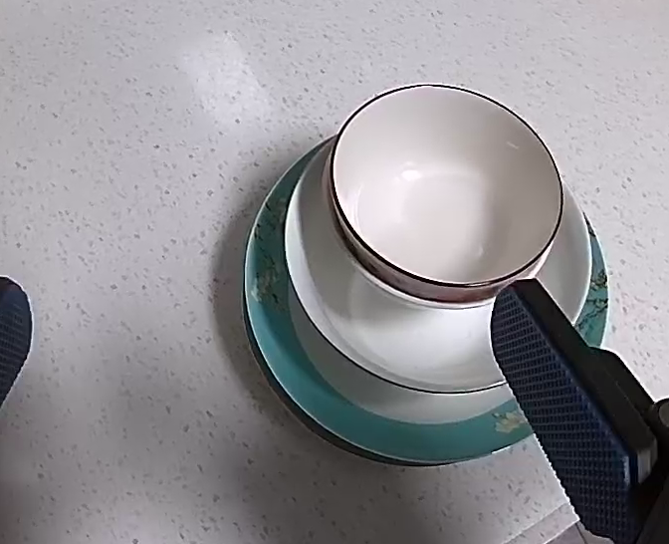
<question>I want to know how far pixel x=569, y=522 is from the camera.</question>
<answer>About 0.342 metres</answer>
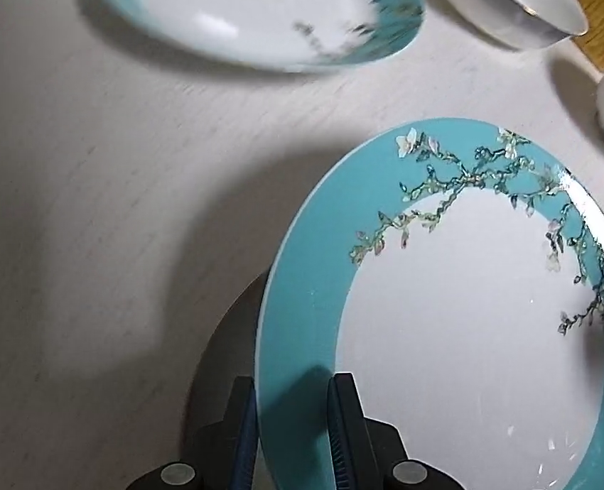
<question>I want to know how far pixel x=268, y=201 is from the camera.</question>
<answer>About 0.198 metres</answer>
